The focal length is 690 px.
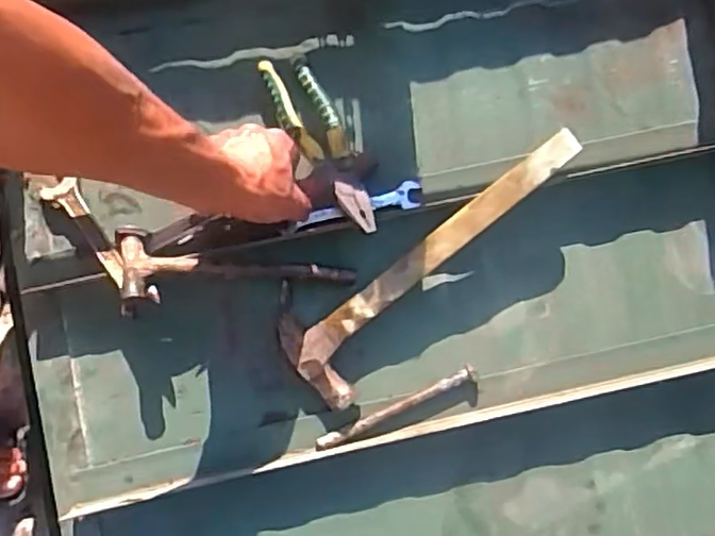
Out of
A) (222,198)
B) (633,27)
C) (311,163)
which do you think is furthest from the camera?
(633,27)

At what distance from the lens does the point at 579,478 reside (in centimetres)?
65.9

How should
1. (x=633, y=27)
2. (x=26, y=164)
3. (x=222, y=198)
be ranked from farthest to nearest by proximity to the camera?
(x=633, y=27) > (x=222, y=198) > (x=26, y=164)

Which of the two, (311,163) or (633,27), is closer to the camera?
(311,163)

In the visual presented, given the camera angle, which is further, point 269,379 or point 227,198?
point 269,379

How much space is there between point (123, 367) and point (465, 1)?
0.483 meters

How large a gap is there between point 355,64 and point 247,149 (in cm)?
18.9

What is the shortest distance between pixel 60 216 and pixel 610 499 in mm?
590

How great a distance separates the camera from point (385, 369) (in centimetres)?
65.3

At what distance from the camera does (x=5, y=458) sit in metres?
0.891

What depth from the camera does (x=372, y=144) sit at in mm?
670

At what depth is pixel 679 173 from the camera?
0.684 m

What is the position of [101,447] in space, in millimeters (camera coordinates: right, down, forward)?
(-238, 167, 640)

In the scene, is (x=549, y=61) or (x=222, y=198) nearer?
(x=222, y=198)

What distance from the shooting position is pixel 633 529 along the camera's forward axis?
659mm

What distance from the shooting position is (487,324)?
0.662m

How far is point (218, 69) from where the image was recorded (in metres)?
0.663

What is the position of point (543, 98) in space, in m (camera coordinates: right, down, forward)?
(0.184, -0.168, 0.682)

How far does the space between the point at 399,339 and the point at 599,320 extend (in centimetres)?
19.5

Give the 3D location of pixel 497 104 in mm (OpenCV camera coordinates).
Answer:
(138, -161, 679)

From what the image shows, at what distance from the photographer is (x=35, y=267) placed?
643 millimetres

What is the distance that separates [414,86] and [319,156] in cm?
12.8

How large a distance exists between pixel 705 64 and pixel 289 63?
415 millimetres
